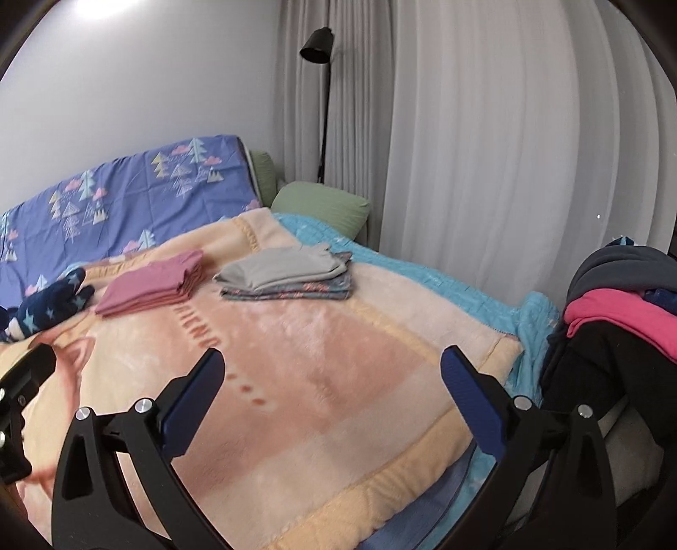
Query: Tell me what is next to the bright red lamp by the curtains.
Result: The lamp by the curtains is black, not red, and a green pillow is near its base.
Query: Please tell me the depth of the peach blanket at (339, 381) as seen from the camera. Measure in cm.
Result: In this image, the depth of the peach blanket at (339, 381) is roughly 24.7 centimetres.
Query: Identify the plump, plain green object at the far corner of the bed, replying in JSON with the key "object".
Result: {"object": "pillow"}
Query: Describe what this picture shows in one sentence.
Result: A gripper is held in front of a bed spread with a fuzzy blanket and several folded clothes, with pale curtains, a black lamp and a pile of clothing nearby.
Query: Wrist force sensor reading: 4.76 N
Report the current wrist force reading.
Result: 4.76 N
